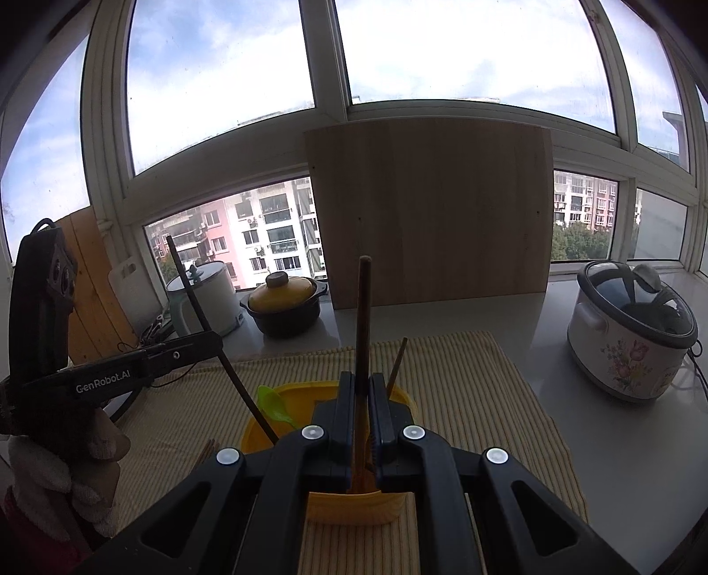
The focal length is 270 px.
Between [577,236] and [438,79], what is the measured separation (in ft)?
2.058

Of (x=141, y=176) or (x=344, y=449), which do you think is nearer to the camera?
(x=344, y=449)

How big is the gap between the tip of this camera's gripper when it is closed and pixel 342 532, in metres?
0.232

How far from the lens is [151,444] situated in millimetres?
323

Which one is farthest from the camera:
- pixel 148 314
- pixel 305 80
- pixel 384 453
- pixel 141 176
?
pixel 148 314

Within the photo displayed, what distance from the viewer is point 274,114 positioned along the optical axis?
0.493 meters

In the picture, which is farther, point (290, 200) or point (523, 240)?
point (290, 200)

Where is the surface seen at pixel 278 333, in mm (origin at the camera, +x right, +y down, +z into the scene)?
(-165, 59, 557)

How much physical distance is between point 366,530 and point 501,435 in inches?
8.31

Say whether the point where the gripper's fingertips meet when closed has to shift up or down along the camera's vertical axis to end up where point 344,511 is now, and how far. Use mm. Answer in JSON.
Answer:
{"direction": "down", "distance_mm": 134}

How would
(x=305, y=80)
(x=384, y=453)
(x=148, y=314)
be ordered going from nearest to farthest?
(x=384, y=453) → (x=305, y=80) → (x=148, y=314)

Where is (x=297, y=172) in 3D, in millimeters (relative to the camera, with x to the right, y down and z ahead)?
(-134, -303, 557)

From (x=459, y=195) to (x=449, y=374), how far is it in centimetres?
36.4

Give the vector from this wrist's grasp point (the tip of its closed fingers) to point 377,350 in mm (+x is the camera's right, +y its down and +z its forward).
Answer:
(37, 46, 357)

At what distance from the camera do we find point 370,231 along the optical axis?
561mm

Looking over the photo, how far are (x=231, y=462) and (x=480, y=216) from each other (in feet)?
1.994

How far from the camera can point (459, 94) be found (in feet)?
1.578

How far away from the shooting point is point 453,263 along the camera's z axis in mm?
581

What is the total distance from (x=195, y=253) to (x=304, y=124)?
19.52 inches

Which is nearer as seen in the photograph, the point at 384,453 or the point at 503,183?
the point at 384,453

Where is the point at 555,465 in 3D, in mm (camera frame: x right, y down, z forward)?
(254, 205, 231)

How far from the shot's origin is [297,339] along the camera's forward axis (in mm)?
560

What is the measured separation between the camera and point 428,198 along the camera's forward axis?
0.521m

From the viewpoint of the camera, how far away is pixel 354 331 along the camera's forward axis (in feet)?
1.832

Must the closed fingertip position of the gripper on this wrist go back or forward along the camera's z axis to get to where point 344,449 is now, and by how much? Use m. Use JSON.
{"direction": "back", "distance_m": 0.056}

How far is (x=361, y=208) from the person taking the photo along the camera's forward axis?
53.9 cm

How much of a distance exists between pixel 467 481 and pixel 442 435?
0.295 m
